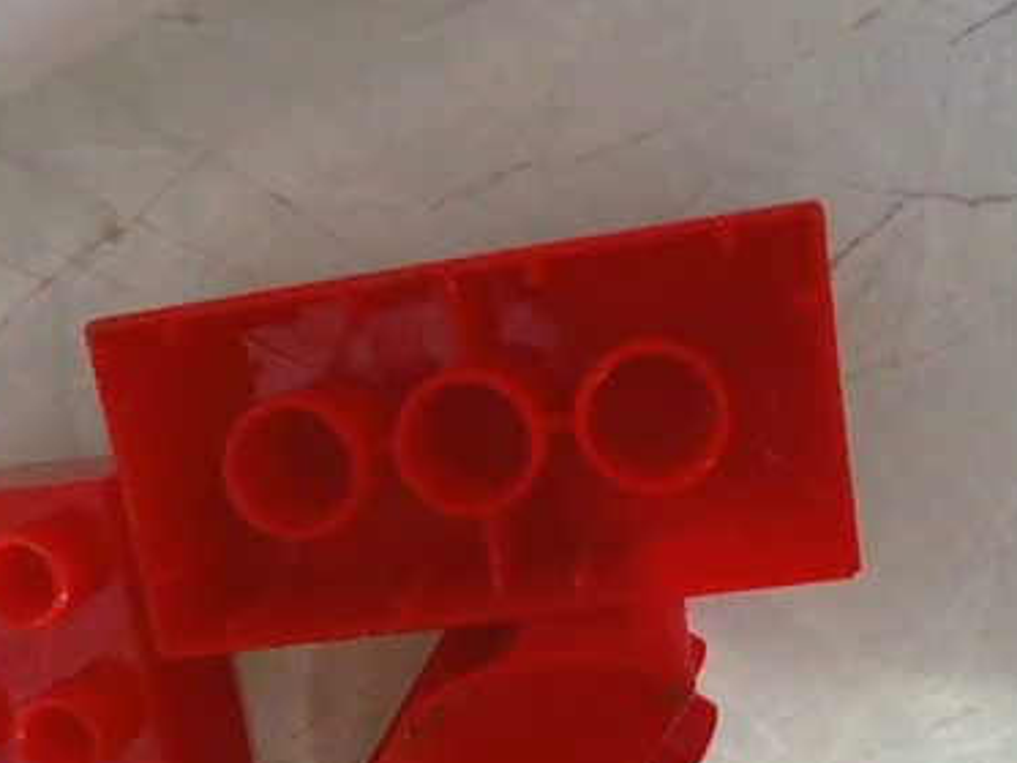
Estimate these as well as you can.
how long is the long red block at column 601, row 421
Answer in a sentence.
Measured end to end, the long red block at column 601, row 421 is approximately 6.3cm.

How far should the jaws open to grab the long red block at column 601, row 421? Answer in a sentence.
To fit around the long red block at column 601, row 421, the fingers should spread 3.1cm.

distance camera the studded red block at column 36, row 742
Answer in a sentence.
Along the camera's viewing axis, the studded red block at column 36, row 742 is 10.2cm out.

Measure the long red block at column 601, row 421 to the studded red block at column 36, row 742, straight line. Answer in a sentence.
In the real scene, the long red block at column 601, row 421 and the studded red block at column 36, row 742 are separated by 6.2cm, point to point.

